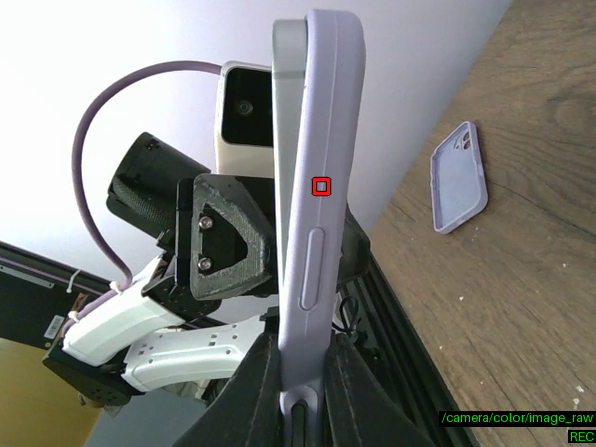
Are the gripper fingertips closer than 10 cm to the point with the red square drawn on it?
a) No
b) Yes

b

